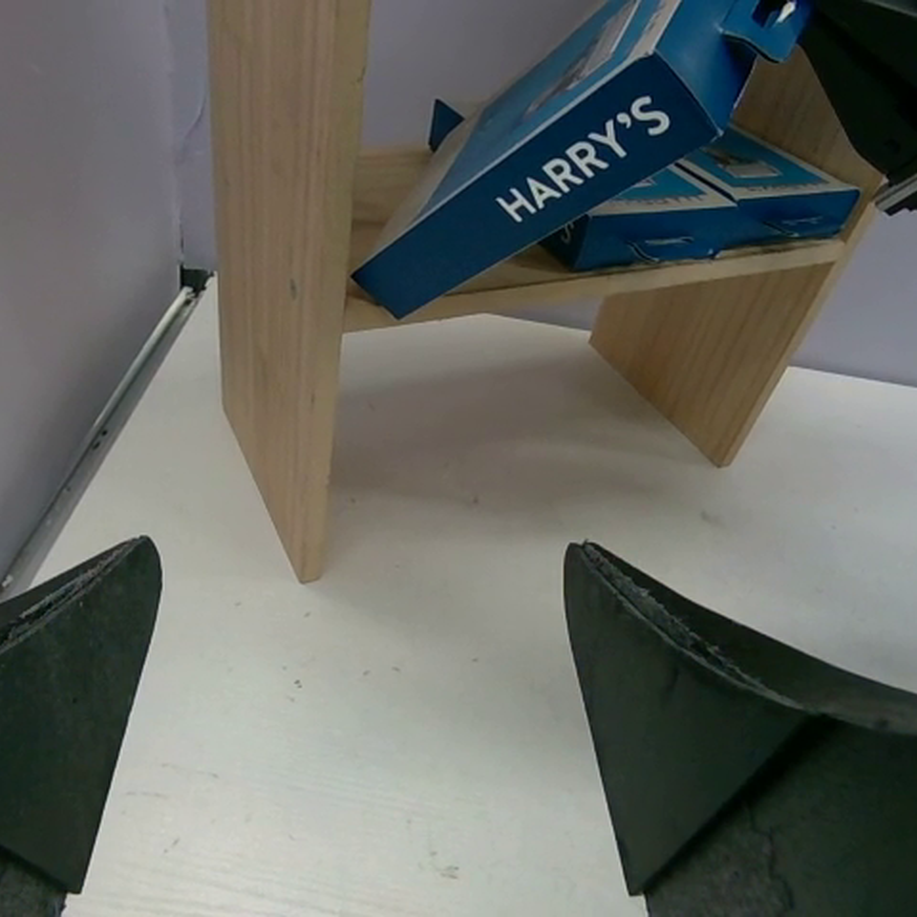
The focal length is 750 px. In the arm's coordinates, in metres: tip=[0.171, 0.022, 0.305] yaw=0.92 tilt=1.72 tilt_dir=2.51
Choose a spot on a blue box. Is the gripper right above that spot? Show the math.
Blue box: at (642, 86)
Where the gripper would land: below the picture
Gap right in the picture ≈ 0.074 m
Gap up in the picture ≈ 0.151 m
Picture right, in the arm's axes = (cos(yaw), sin(yaw)) = (cos(0.92), sin(0.92)) = (0.606, 0.796)
Picture up, in the arm's axes = (-sin(yaw), cos(yaw)) = (-0.796, 0.606)
Move = gap right × picture right + gap up × picture up = 0.074 × (0.606, 0.796) + 0.151 × (-0.796, 0.606) = (-0.075, 0.150) m
New position = tip + move = (0.171, 0.022) + (-0.075, 0.150) = (0.096, 0.172) m
Length of the move = √((-0.075)² + 0.150²) = 0.168 m
Lined up (within 0.02 m)? 0.168 ≥ 0.02, so no
